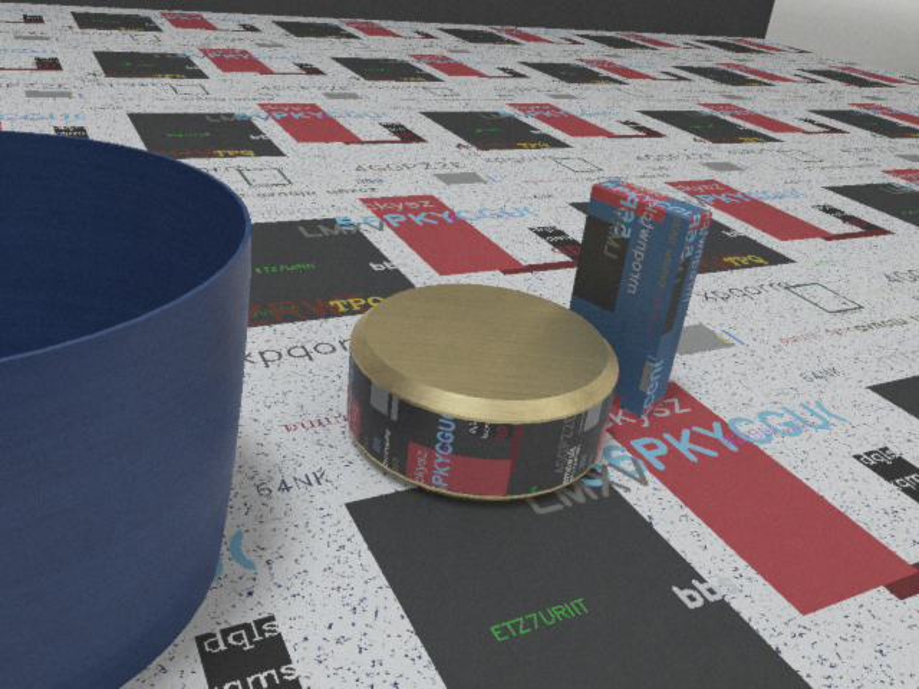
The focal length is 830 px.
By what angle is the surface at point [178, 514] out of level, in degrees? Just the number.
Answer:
84
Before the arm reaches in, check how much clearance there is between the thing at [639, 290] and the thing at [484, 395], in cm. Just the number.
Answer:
1
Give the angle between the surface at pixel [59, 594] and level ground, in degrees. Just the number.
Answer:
84
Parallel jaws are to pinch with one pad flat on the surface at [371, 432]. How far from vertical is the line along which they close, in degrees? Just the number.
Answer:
90
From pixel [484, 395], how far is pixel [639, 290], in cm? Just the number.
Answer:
8
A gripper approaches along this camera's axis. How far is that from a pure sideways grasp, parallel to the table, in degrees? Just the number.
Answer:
28
